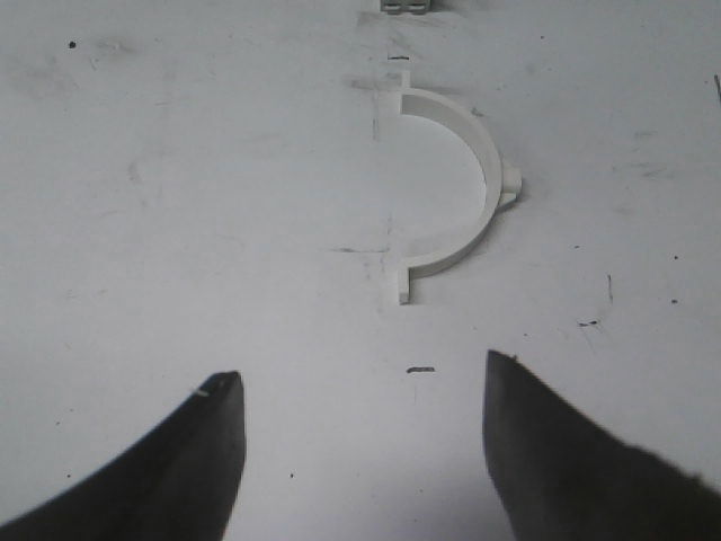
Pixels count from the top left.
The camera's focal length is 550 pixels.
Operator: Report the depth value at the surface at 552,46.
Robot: It's 0.383 meters away.
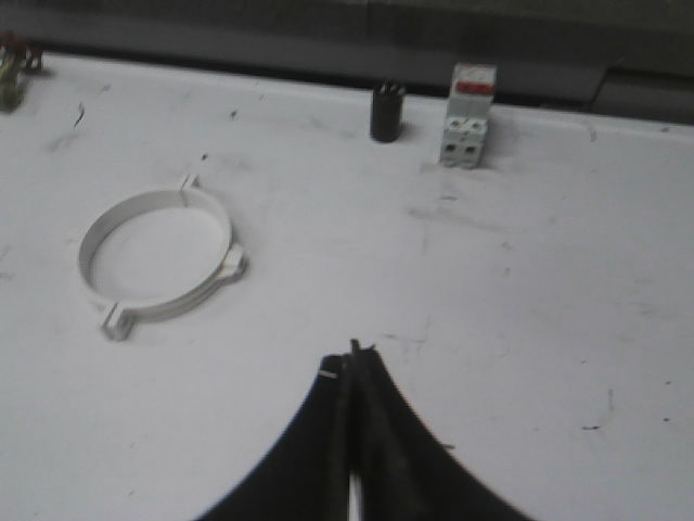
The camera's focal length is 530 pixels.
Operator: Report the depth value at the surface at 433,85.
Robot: It's 0.556 meters away.
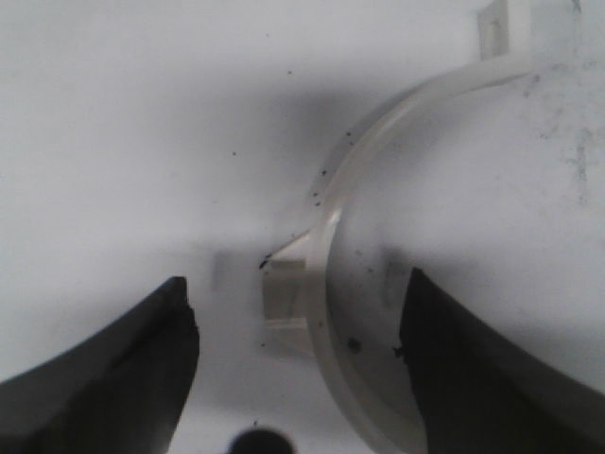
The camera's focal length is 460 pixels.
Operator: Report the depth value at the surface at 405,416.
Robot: It's 0.143 meters away.
